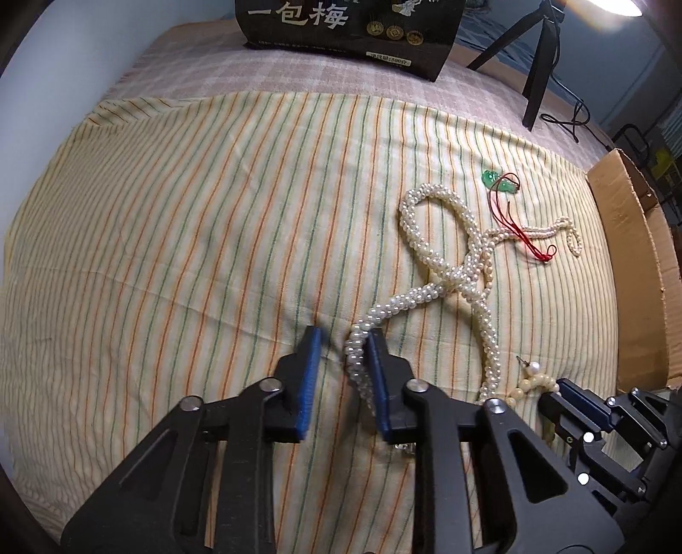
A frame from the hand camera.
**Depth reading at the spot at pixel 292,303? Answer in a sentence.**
The spot at pixel 292,303 has a depth from the camera of 12cm.

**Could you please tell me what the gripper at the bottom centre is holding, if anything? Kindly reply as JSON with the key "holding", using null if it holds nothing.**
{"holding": null}

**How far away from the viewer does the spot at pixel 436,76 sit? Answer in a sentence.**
Measured from the camera, the spot at pixel 436,76 is 21cm away.

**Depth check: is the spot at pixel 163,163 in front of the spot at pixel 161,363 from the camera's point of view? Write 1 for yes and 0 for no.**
0

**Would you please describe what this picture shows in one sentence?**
An open black gripper with blue-lined jaws reaches over a striped cloth on which strands of pearl-like beads and a green piece with a red cord are lying.

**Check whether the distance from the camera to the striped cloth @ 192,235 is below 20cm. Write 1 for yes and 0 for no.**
1

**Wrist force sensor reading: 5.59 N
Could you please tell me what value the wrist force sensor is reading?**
The wrist force sensor is reading 5.59 N.

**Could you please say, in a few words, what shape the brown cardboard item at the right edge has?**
Rectangular and box-like

